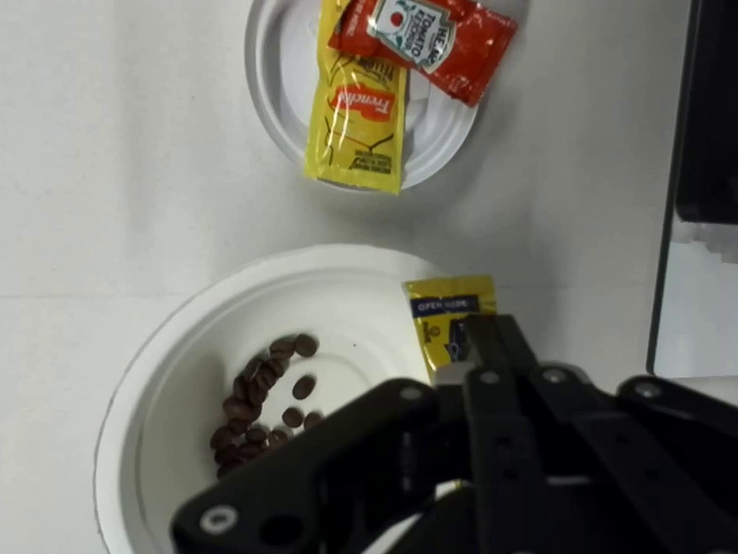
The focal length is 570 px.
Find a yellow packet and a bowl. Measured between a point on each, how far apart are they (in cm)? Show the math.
Yellow packet: at (355, 125), depth ~ 20.9 cm
Bowl: at (117, 456), depth ~ 18.6 cm
Difference in the image plane ~ 13.8 cm
Depth difference = 20.9 - 18.6 = 2.3 cm
Total distance = sqrt(difference in the image plane**2 + depth difference**2) = sqrt(13.8**2 + 2.3**2) = 14.0 cm
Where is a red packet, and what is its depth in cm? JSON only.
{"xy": [425, 42], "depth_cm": 21.1}
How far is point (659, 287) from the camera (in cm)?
28.3
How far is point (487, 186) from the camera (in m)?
0.250
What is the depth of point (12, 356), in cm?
21.0
